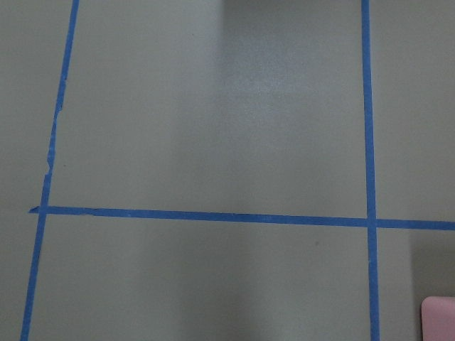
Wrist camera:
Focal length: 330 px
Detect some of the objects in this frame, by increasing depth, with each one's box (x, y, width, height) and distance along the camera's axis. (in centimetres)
blue tape: [378, 219, 77, 11], 38.0 cm
blue tape: [361, 0, 19, 341], 40.1 cm
blue tape: [46, 206, 320, 21], 40.1 cm

